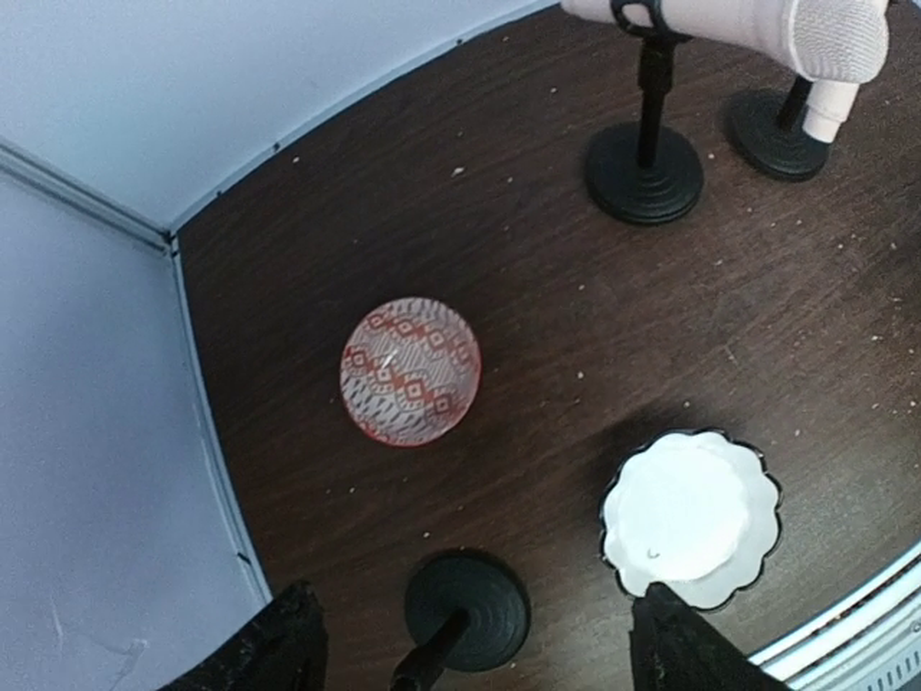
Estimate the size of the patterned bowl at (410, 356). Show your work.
Physical span ≈ 11.7 cm
Edge pixels: (410, 298), (410, 445)
Span in pixels = 445 - 298 = 147 px
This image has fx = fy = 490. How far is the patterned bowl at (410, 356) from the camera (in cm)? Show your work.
Distance from the camera = focal length · physical span / span in pixels = 490 · 11.7 / 147 = 39.0 cm
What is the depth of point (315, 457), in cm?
44.2
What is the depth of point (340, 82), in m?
0.521
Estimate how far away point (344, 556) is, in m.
0.416
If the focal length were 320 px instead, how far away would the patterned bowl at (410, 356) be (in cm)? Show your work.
Distance from the camera = focal length · physical span / span in pixels = 320 · 11.7 / 147 = 25.5 cm
